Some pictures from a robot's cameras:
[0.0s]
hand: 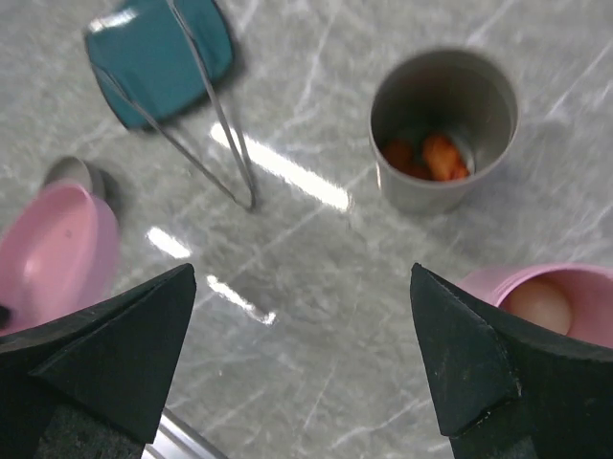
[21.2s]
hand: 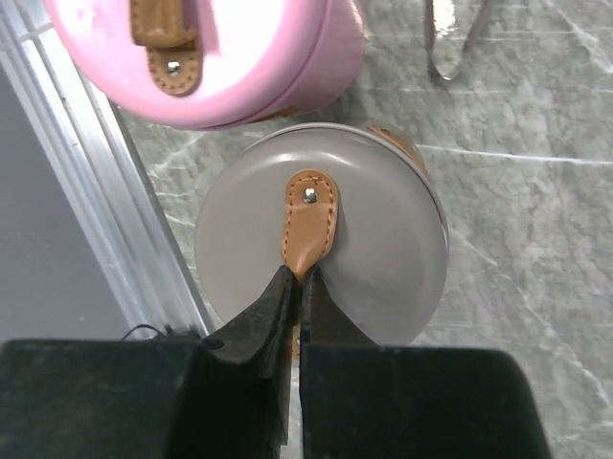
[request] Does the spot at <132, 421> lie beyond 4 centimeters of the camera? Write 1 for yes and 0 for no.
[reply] 0
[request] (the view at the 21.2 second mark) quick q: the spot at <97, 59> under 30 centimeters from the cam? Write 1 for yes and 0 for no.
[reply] 1
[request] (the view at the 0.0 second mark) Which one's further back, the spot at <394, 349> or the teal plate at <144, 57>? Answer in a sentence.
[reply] That's the teal plate at <144, 57>.
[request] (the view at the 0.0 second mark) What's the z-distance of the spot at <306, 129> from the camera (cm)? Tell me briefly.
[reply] Roughly 44.9 centimeters from the viewpoint.
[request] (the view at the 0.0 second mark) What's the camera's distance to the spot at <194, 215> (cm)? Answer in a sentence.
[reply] It's about 46.7 centimeters away.
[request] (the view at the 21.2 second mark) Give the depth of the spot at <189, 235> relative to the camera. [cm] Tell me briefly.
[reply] Maybe 34.9 centimeters.
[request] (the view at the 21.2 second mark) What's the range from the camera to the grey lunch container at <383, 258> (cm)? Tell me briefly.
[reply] 14.2 centimeters, roughly.
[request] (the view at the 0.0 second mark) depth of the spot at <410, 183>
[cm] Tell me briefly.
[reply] Estimated at 26.3 centimeters.
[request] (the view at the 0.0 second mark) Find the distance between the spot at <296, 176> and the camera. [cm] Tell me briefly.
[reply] 44.5 centimeters from the camera.
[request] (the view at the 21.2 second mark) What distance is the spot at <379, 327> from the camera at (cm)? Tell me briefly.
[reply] Looks like 15.1 centimeters.
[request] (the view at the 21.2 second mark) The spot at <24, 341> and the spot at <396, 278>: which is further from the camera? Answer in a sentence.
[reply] The spot at <396, 278> is further away.
